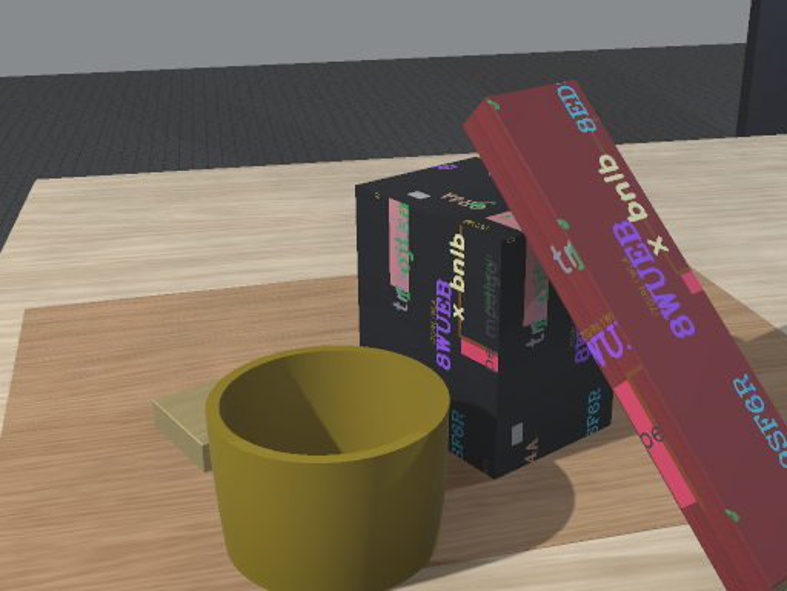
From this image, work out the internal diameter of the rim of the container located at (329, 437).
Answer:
Roughly 3 inches.
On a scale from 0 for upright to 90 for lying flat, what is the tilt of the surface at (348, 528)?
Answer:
Roughly 3 deg.
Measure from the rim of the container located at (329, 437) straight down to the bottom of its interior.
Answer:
Roughly 2 inches.
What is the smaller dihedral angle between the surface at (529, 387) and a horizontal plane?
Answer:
Roughly 90 deg.
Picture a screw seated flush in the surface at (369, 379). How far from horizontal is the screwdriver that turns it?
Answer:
Roughly 1 deg.
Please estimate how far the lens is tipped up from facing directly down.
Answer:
Roughly 67 deg.
